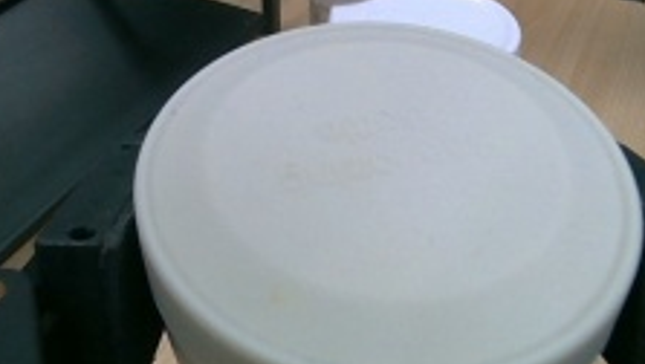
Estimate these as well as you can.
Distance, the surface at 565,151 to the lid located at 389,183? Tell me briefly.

~2.2 cm

